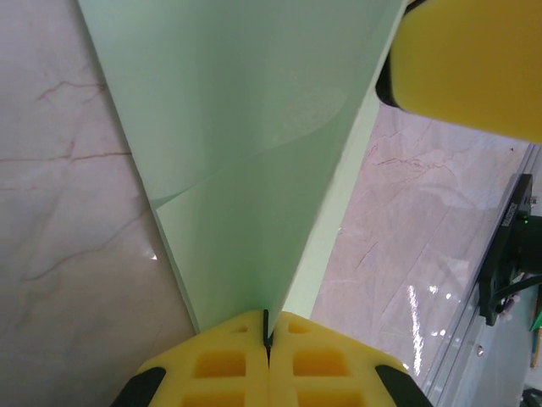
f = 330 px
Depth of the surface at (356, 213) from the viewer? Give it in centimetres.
13.0 centimetres
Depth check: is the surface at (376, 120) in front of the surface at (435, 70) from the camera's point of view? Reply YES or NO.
NO
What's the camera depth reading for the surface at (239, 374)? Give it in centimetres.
7.1 centimetres
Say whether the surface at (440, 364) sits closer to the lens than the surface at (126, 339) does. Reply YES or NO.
NO
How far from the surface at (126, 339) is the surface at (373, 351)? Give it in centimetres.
5.1 centimetres
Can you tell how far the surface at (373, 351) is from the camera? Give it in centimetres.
6.8 centimetres
